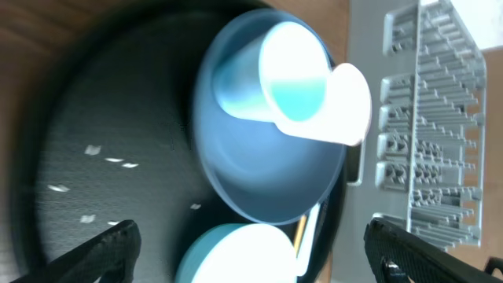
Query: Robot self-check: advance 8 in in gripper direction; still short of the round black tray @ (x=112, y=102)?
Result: No.
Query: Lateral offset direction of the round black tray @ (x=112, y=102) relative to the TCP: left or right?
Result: left
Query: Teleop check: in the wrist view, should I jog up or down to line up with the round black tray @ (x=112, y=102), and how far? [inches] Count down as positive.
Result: -0.6
